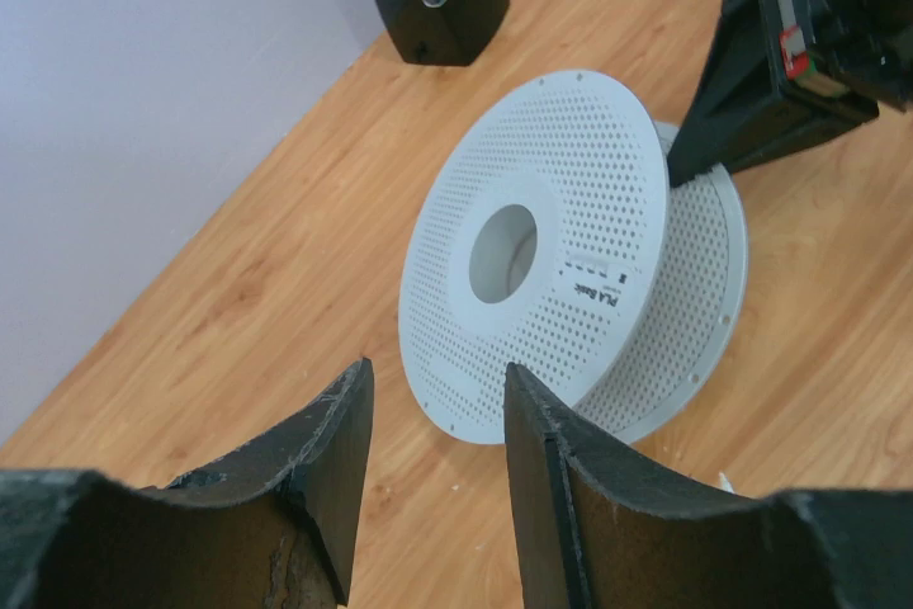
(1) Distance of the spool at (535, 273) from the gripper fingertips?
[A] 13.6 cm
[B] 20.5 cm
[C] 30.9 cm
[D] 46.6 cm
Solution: A
